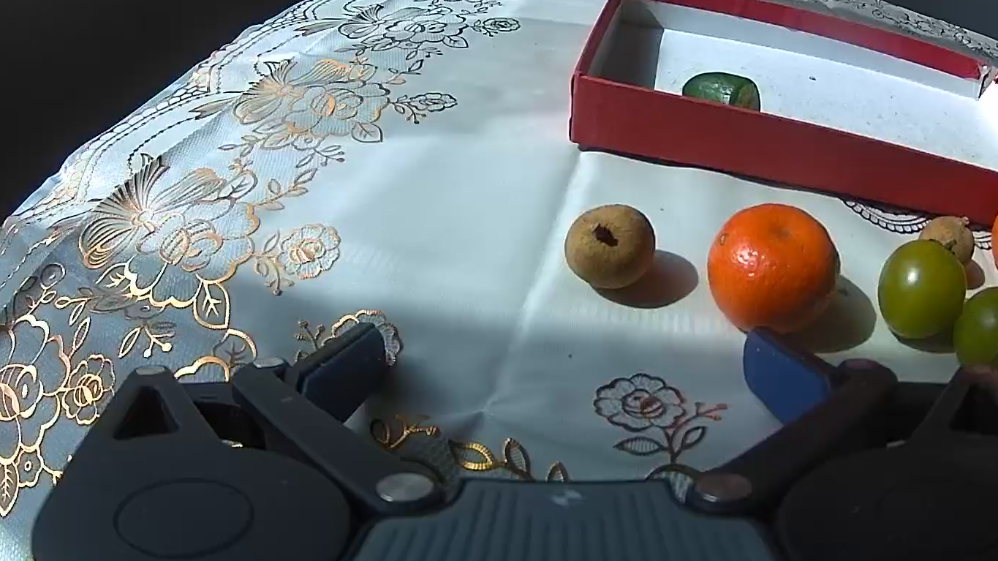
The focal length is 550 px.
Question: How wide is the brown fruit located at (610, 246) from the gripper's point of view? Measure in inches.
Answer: 1.1 inches.

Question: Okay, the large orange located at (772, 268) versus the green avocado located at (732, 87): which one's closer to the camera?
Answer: The large orange.

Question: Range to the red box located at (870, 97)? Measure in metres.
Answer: 0.325 metres.

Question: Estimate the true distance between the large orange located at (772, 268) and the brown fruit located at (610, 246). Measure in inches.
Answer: 2.0 inches.

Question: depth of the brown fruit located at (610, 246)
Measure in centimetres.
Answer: 16.9 centimetres.

